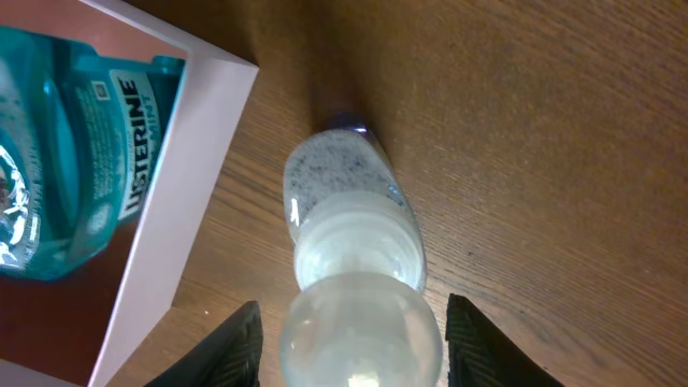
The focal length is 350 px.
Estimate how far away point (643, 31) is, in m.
0.202
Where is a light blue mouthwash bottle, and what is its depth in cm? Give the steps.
Location: (87, 103)
Endpoints: (48, 280), (91, 47)
Apparent span = sqrt((91 - 48)^2 + (280 - 47)^2) = 237 px
Real span: about 7.7 cm
Distance from the camera = focal length * real span / apparent span = 350 * 7.7 / 237 = 11.4 cm
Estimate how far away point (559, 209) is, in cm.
23.3
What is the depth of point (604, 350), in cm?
26.3
